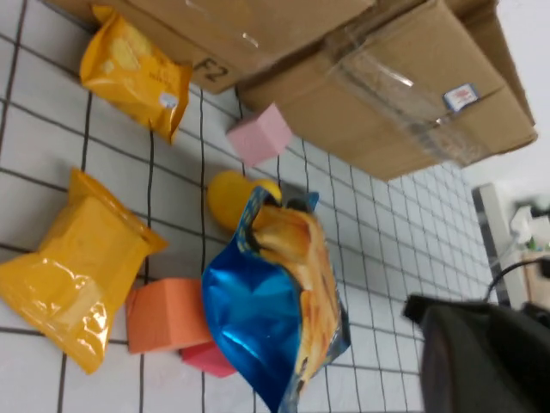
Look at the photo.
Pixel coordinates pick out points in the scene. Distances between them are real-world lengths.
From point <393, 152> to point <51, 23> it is 357 mm.
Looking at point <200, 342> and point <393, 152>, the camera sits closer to point <200, 342>.
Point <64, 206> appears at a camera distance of 287 mm.
